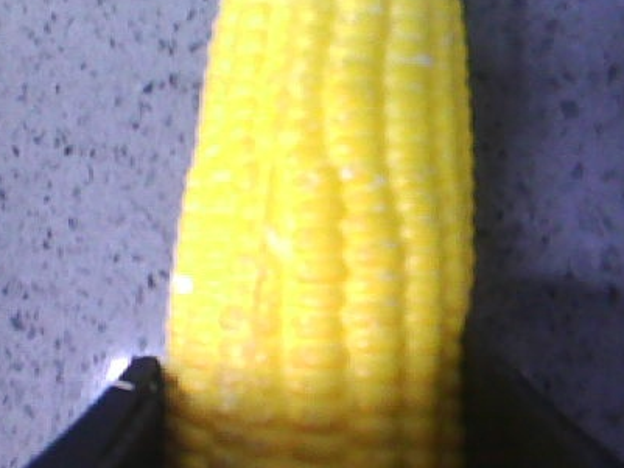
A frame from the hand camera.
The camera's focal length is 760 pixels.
Input: Could you check which is nearer to the camera, the corn seen at (x=329, y=204) or the spot at pixel (x=529, y=188)?
Output: The corn seen at (x=329, y=204)
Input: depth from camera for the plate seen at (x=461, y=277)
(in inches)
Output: I can't answer that: there isn't a plate in the photo.
Input: Of the spot at pixel (x=333, y=405) and the spot at pixel (x=5, y=387), which lies nearer to the camera?
Output: The spot at pixel (x=333, y=405)
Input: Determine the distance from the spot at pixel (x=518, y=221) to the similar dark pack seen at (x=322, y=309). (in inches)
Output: I can't find the similar dark pack in this picture.
